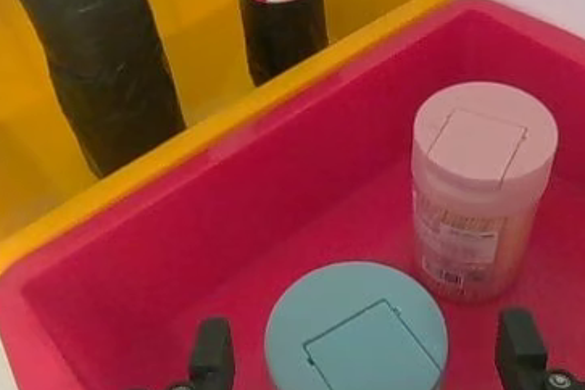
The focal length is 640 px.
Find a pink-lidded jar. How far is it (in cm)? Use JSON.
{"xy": [485, 144], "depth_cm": 21.4}
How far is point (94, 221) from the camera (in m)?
0.218
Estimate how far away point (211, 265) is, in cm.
26.4
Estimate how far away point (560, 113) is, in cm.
28.3
